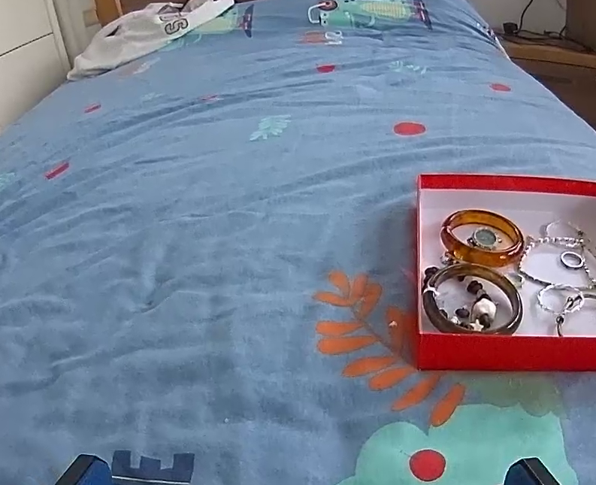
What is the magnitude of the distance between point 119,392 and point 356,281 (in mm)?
204

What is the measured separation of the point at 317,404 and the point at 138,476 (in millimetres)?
127

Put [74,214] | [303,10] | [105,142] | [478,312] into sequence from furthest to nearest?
1. [303,10]
2. [105,142]
3. [74,214]
4. [478,312]

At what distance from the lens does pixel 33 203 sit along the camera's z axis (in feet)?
1.97

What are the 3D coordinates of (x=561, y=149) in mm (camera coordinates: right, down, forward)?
(337, -135, 529)

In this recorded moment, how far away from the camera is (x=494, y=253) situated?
361 mm

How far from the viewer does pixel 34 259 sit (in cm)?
48.6

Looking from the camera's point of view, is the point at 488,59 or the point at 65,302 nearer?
the point at 65,302

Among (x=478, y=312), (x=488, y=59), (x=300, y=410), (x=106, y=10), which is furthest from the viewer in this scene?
(x=106, y=10)

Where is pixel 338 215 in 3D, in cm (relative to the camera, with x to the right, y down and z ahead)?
(3.9, -2.7, 45.2)

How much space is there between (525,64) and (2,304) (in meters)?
1.68

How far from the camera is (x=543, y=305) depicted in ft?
1.05

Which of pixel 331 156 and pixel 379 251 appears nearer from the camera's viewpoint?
pixel 379 251

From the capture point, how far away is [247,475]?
24.9 centimetres

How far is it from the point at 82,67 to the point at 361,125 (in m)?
1.25

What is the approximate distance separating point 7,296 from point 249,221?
281 millimetres

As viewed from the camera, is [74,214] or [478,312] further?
[74,214]

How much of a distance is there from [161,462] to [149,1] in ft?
6.62

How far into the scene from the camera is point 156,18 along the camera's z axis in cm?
145.7

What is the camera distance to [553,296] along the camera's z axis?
1.077ft

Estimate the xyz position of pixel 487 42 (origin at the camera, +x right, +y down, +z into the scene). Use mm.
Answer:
(557, -628, 1234)

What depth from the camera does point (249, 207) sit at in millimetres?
482

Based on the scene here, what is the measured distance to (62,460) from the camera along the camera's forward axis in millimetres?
270
